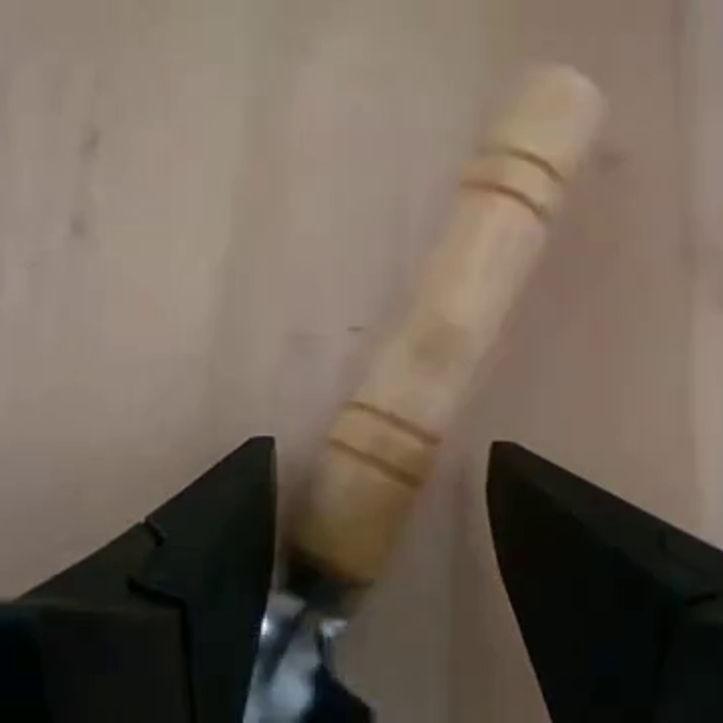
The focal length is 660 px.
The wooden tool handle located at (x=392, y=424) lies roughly 0.01 metres from the fingertips.
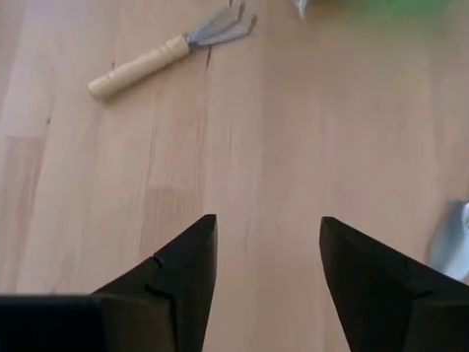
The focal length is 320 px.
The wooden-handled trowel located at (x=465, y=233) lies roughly 0.21 metres from the fingertips.
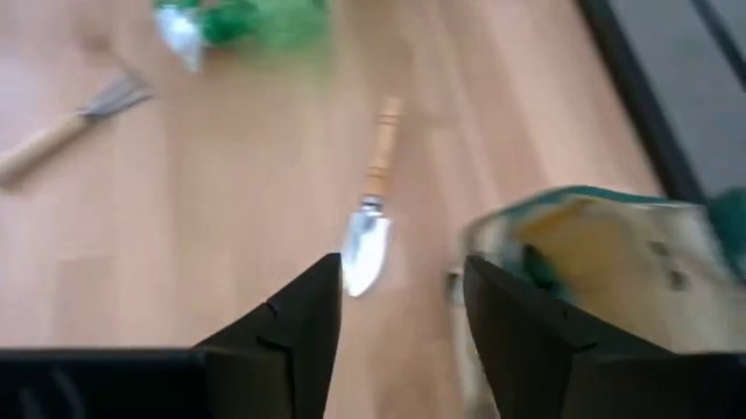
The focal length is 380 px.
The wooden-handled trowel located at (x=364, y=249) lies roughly 0.21 metres from the fingertips.
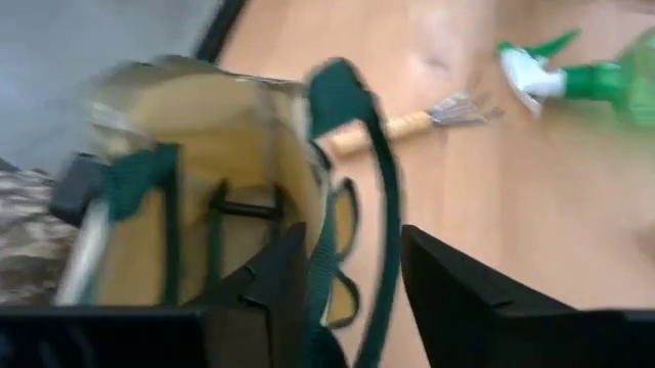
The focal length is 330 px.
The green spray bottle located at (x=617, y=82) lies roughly 0.32 metres from the fingertips.
